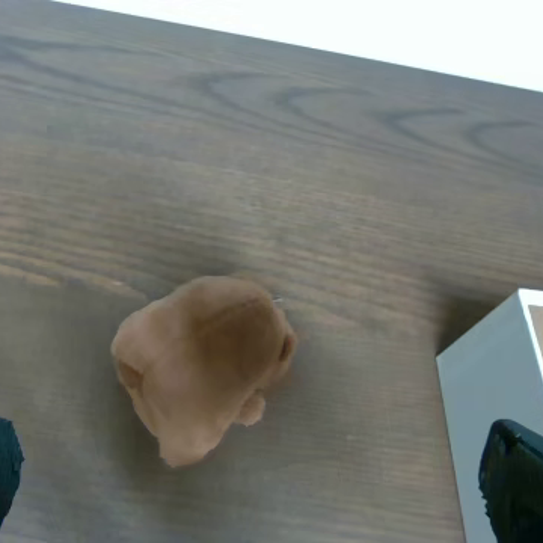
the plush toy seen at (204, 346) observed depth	10.1 inches
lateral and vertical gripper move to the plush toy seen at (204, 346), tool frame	left: 0.8 inches, down: 3.0 inches
